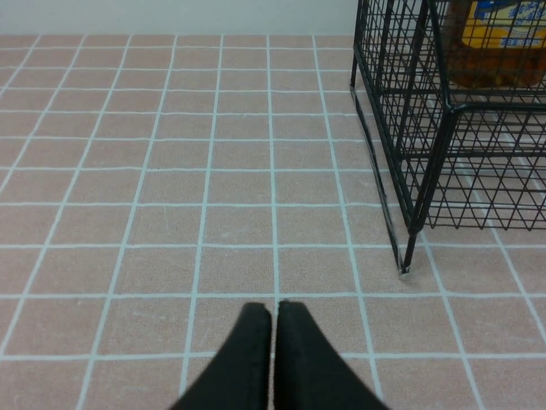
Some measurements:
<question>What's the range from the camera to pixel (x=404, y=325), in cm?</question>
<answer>approx. 29.4 centimeters</answer>
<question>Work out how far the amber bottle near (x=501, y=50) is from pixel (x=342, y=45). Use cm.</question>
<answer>approx. 21.3 centimeters</answer>
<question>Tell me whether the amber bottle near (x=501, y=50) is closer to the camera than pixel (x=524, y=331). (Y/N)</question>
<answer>N</answer>
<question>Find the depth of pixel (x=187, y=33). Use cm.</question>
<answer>approx. 57.2 centimeters</answer>
